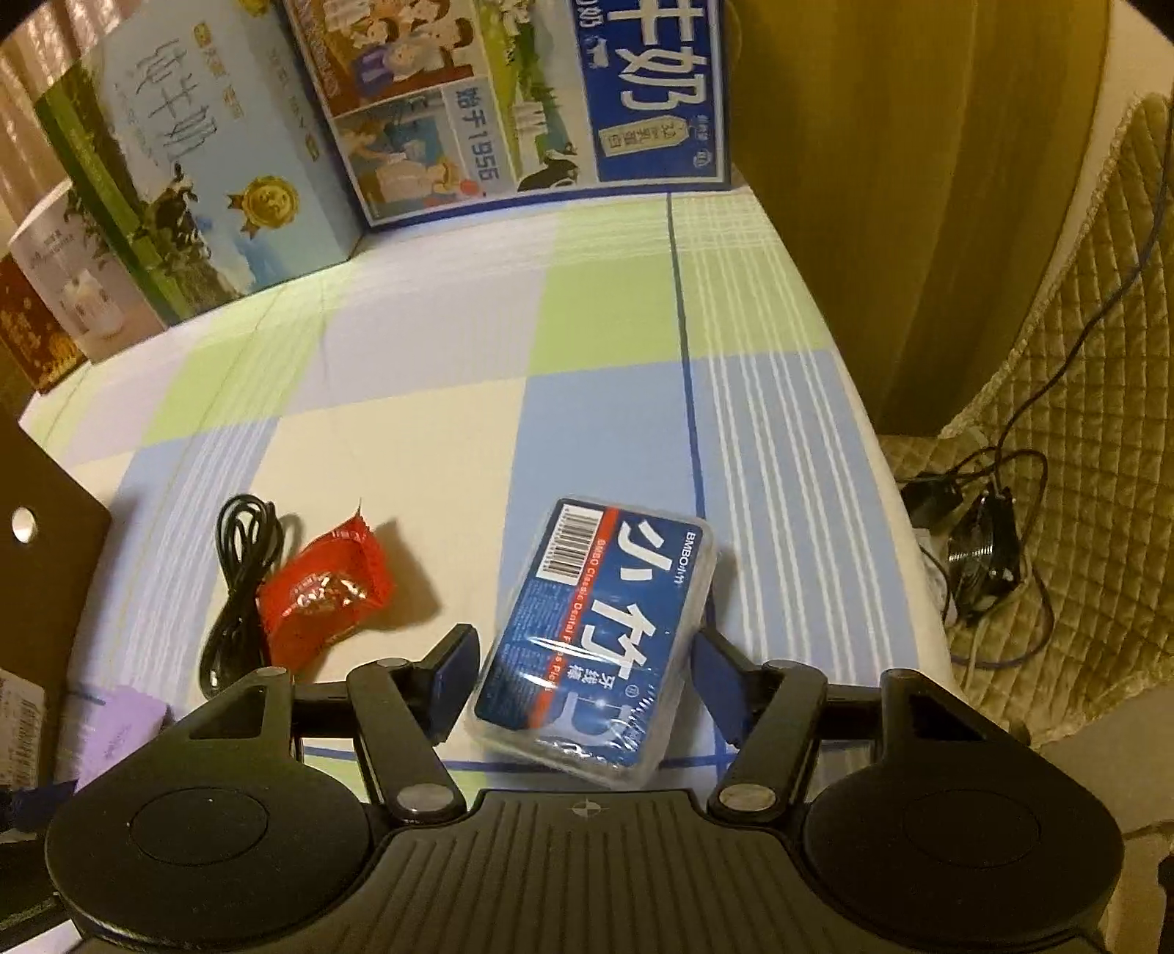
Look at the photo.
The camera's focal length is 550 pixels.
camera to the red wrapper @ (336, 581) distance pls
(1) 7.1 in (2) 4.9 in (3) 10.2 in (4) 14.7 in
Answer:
1
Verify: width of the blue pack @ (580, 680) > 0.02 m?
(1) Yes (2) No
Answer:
1
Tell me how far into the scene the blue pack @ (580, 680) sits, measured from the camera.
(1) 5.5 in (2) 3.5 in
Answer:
1
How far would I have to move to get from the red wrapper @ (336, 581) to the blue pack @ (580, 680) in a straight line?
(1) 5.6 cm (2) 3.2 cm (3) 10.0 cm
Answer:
3
